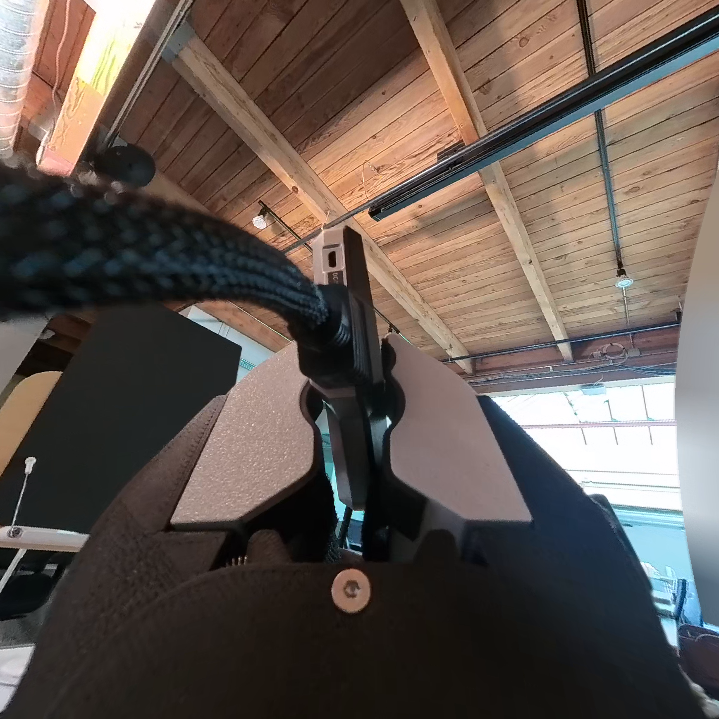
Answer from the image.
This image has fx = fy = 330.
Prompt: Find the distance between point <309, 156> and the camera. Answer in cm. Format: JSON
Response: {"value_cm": 264}

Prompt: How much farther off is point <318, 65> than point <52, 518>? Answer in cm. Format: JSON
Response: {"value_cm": 167}

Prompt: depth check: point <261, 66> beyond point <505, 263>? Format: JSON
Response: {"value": false}

